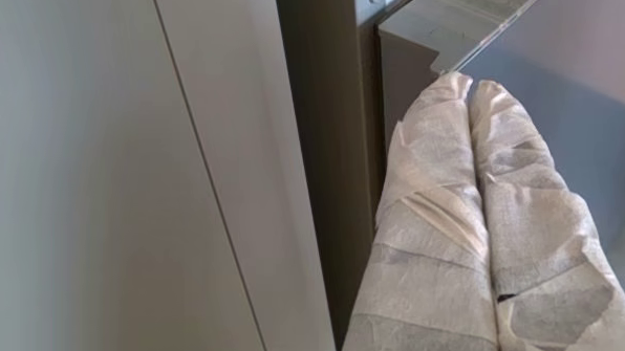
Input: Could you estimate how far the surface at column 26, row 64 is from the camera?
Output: That's 23.7 centimeters.
